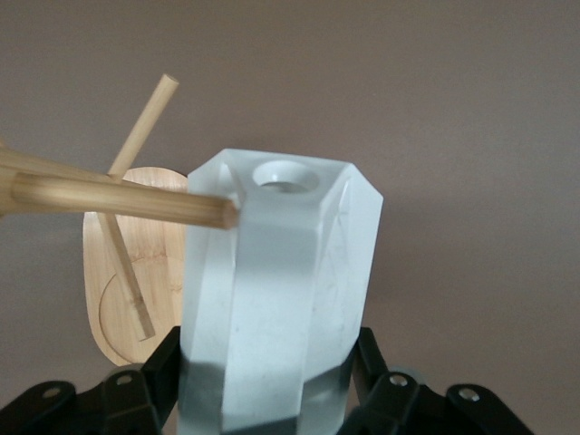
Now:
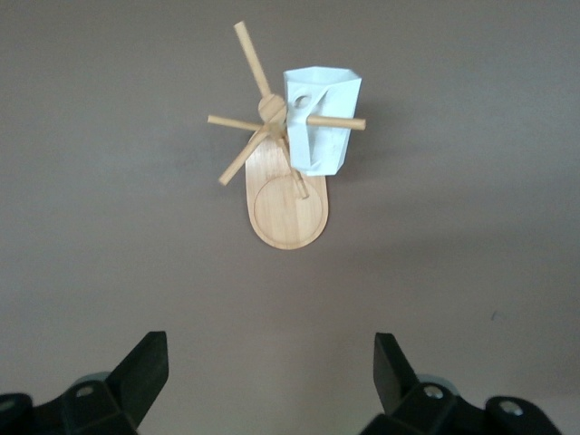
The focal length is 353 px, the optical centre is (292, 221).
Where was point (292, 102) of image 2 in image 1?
moved
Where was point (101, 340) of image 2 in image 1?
out of view
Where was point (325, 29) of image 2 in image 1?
[221, 31]
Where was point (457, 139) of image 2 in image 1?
[412, 199]
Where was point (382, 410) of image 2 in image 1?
on the gripper
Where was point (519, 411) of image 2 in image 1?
on the gripper
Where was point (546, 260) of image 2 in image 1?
[529, 362]
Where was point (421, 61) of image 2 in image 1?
[362, 88]
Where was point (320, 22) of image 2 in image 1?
[212, 19]
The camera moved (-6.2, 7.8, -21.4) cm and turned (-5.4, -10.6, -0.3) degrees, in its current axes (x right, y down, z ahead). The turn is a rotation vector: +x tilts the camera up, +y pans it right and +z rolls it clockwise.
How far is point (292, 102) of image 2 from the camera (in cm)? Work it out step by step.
In image 1: it moved, so can't triangulate
Depth by eye: about 33.6 cm
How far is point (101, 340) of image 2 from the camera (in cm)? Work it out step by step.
In image 1: out of view, so can't triangulate
Depth by eye: about 64.8 cm
